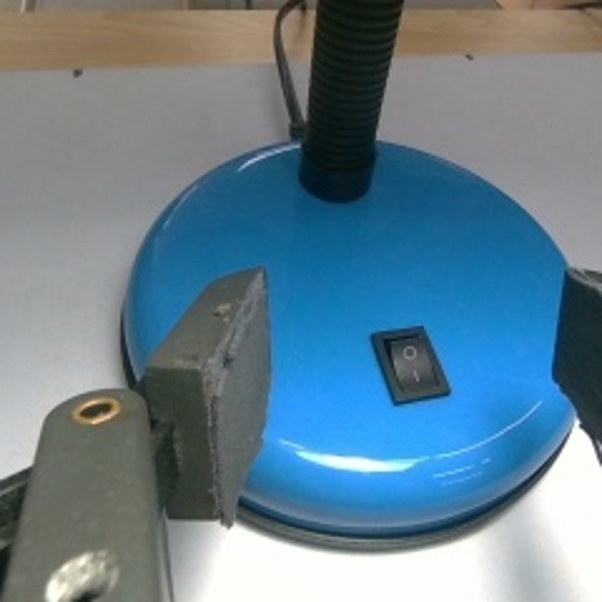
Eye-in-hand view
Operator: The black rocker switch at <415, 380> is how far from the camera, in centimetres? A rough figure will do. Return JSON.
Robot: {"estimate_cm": 14}
